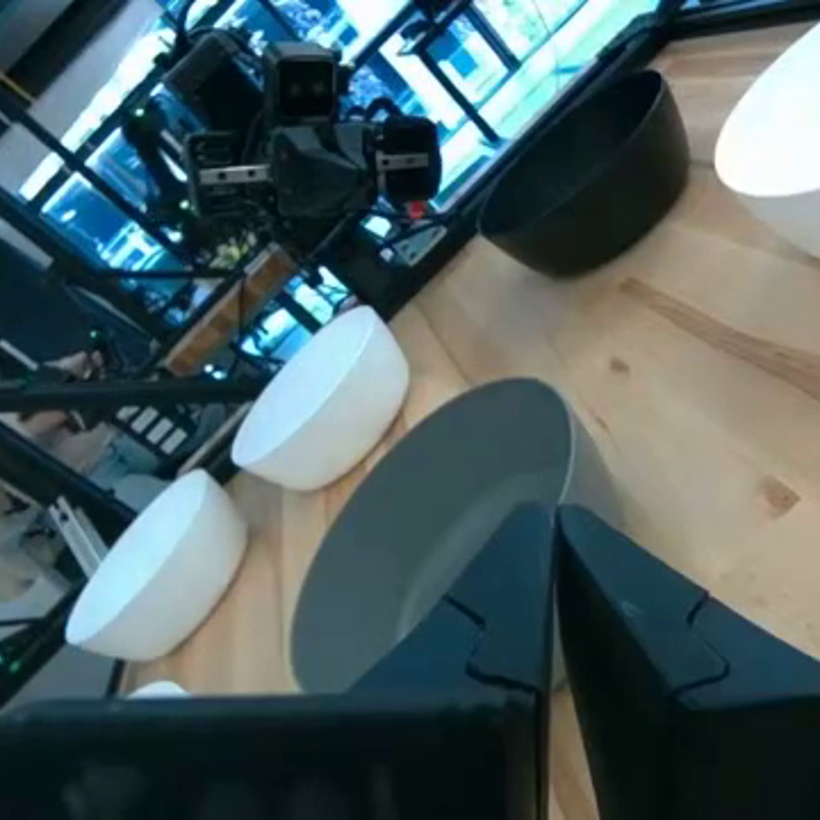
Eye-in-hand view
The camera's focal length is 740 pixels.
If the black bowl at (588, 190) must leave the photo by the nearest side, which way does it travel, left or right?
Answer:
Right
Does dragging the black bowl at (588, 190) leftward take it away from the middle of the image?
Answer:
No
